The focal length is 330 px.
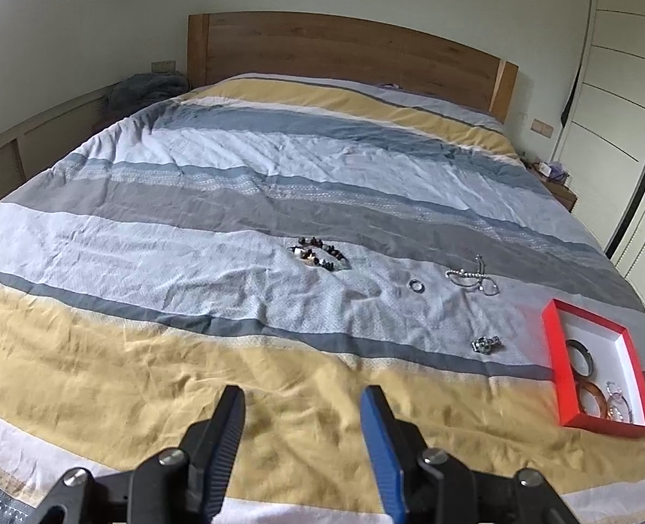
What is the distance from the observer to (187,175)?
2.181 feet

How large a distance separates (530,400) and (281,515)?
31.9 centimetres

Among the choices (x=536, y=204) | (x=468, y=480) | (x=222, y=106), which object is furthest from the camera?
(x=222, y=106)

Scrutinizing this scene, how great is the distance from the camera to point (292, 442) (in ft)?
0.845

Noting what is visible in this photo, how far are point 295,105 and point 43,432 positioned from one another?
1.368 metres

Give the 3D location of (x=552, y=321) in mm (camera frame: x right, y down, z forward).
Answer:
(350, 77, 411)

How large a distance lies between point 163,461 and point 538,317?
54.4 centimetres

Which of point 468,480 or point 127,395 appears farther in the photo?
point 127,395

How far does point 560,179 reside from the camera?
1642 millimetres

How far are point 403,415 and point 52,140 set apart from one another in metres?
1.797

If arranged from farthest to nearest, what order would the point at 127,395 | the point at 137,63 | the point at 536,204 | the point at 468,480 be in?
the point at 137,63, the point at 536,204, the point at 127,395, the point at 468,480

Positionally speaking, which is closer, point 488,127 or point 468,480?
point 468,480

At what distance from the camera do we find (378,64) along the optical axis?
1573 millimetres

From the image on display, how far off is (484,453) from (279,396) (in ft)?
0.712

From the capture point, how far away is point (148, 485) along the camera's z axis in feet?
0.188

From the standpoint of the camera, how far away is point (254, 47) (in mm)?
1542

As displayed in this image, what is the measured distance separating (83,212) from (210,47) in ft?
5.087

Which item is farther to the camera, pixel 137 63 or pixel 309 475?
pixel 137 63

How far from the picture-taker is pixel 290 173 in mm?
725

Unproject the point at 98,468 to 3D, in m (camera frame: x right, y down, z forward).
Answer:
(-0.195, 0.173, 0.197)

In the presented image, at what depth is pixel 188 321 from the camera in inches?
13.83

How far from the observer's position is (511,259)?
57.2cm

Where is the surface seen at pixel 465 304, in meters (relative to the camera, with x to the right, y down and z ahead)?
(0.209, 0.057, 0.450)
